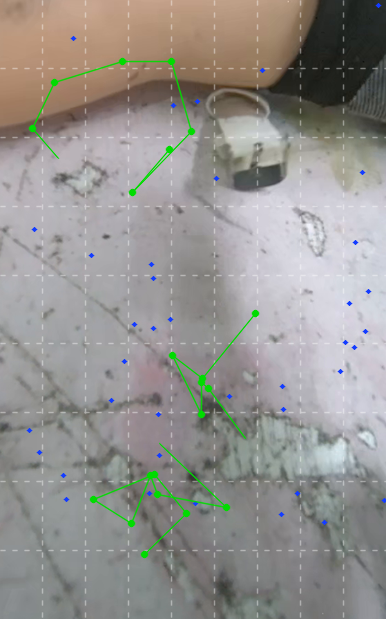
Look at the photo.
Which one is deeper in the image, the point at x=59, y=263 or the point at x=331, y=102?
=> point at x=331, y=102
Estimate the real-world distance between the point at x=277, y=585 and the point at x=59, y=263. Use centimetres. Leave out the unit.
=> 7.6
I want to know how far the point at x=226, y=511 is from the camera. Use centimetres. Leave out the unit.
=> 9.9
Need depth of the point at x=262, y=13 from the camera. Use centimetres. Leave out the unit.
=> 11.4
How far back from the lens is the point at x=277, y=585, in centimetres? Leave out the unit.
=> 9.8
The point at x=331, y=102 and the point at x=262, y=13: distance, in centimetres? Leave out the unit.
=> 3.6
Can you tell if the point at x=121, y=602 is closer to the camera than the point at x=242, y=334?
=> yes
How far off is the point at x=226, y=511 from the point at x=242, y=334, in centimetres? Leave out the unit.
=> 3.7
